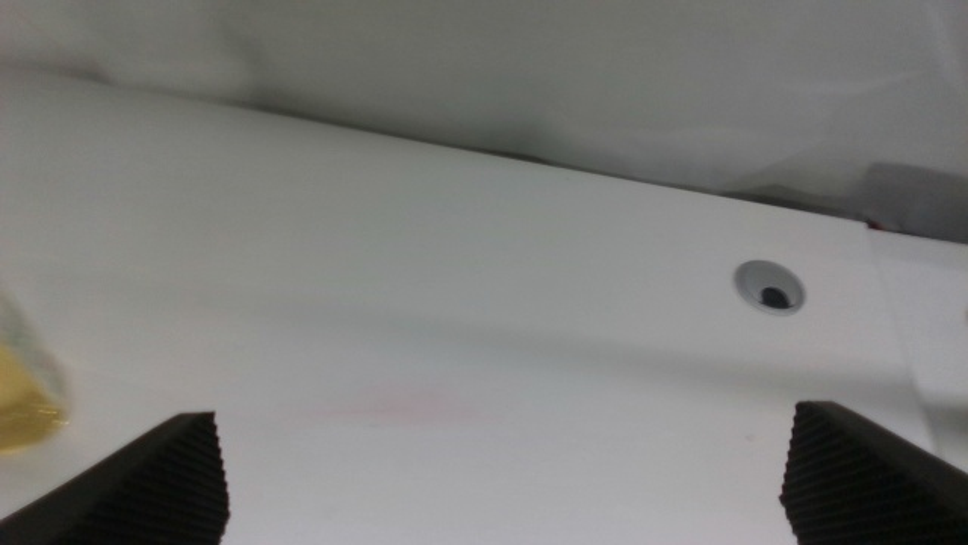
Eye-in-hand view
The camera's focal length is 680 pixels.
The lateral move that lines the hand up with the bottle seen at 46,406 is 27.0 centimeters to the left.
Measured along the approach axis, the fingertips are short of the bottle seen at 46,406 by 25.7 centimeters.
